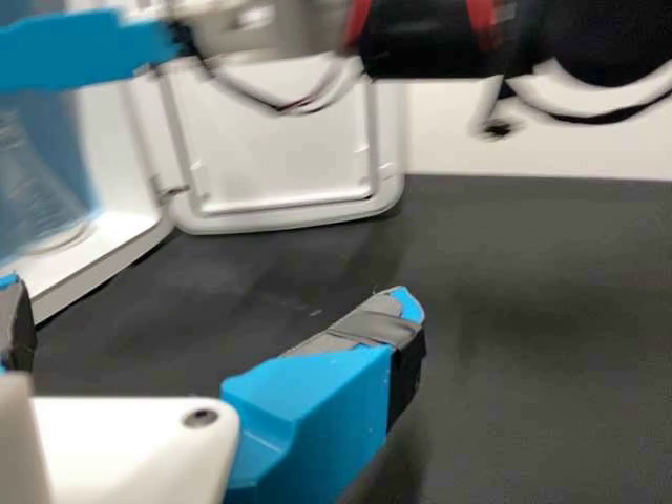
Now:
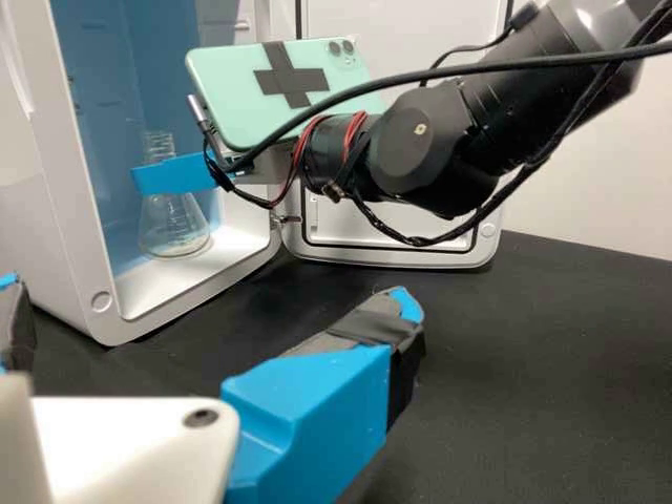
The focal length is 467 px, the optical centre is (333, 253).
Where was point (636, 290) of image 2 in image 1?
[542, 209]
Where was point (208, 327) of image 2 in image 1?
[87, 321]
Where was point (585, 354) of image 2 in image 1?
[491, 279]
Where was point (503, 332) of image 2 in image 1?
[410, 272]
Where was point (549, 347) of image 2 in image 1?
[456, 278]
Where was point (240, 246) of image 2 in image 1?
[126, 228]
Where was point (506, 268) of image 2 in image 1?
[415, 209]
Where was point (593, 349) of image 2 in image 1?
[499, 272]
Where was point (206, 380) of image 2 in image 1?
[79, 379]
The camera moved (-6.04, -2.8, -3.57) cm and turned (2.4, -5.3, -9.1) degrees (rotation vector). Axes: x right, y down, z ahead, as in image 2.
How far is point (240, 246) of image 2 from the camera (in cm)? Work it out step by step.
Same point in image 1: (126, 228)
Lens distortion: small
Without the rotation = (126, 228) rotated by (-2.4, 5.3, 9.1) degrees = (181, 220)
Shift in x = 181 - 240 = -59 px
Pixels from centre = 181 - 333 = -152 px
Depth = (focal length × move right - pixels from centre × move ahead) / shift = (467 × (-6.04) - (-152) × (-3.57)) / (-59) = (-2820.68 - 542.64) / (-59) = -3363.32 / (-59) = 57.0 cm
